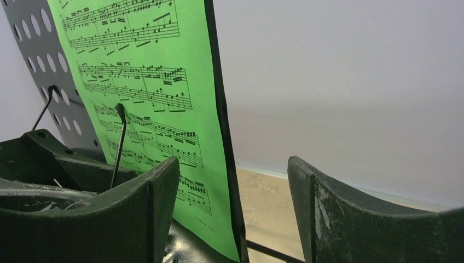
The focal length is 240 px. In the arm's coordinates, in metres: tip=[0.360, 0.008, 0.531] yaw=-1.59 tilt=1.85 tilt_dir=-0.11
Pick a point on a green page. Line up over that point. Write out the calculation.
Green page: pixel (134, 41)
Spot straight below the gripper: (233, 159)
Gap right in the picture ≈ -0.043 m
Gap up in the picture ≈ 0.049 m
Picture right, in the arm's axes = (cos(yaw), sin(yaw)) = (cos(-1.59), sin(-1.59)) = (-0.019, -1.000)
Picture up, in the arm's axes = (-sin(yaw), cos(yaw)) = (1.000, -0.019)
Move = gap right × picture right + gap up × picture up = -0.043 × (-0.019, -1.000) + 0.049 × (1.000, -0.019) = (0.050, 0.042) m
Target = tip + move = (0.360, 0.008) + (0.050, 0.042) = (0.410, 0.050) m
Length of the move = √(0.050² + 0.042²) = 0.065 m
Lined up before moving (within 0.02 m)? 0.065 ≥ 0.02, so no
